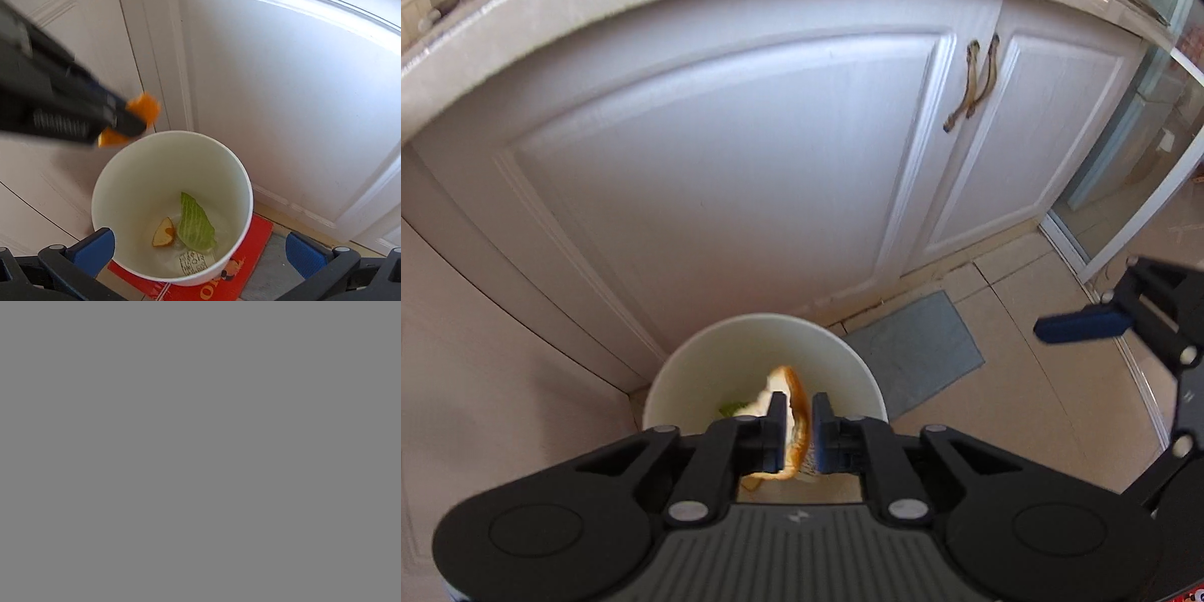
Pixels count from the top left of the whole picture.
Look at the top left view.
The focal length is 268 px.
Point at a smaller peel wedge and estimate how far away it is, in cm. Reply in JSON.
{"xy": [164, 233], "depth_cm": 58.6}
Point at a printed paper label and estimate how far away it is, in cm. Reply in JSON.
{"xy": [193, 262], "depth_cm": 53.8}
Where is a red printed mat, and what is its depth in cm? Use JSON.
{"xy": [244, 277], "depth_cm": 59.7}
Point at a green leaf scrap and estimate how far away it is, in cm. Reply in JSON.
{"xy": [197, 225], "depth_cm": 56.9}
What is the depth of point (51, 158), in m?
0.463
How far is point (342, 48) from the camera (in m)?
0.294
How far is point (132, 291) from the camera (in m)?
0.734
